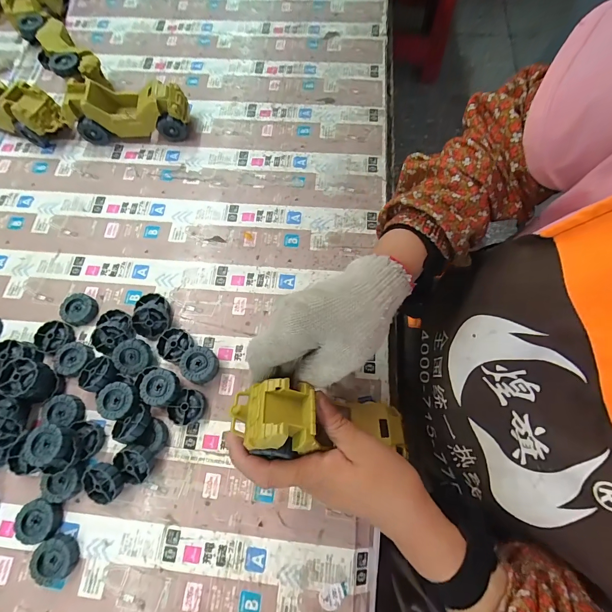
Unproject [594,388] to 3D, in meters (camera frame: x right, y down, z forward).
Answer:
(0.183, 0.052, 0.206)

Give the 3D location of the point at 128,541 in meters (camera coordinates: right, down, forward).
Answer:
(-0.175, 0.233, 0.321)

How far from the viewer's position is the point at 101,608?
306 millimetres

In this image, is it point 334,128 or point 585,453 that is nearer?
point 585,453

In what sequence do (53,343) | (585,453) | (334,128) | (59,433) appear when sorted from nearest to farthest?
1. (585,453)
2. (59,433)
3. (53,343)
4. (334,128)

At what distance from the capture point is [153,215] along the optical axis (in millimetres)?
447

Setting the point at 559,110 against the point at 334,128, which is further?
the point at 334,128

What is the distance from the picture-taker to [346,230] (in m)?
0.431

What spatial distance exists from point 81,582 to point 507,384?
43.1 cm

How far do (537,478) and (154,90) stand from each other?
1.958ft

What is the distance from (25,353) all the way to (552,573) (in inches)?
21.23

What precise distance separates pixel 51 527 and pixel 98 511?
0.138ft

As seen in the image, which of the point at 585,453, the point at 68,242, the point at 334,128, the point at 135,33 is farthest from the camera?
the point at 135,33

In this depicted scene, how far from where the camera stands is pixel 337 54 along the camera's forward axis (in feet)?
1.688

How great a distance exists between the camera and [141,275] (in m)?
0.417

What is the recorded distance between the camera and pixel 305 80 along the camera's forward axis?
50.2cm

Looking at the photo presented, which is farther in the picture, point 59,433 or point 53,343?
point 53,343

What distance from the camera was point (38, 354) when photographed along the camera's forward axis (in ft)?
1.216

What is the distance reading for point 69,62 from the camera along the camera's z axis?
1.536ft

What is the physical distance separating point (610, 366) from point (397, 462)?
159 mm

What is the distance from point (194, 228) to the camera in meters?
0.440

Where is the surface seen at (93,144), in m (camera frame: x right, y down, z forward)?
(-0.317, -0.240, 0.483)

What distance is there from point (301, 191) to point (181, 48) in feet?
1.129
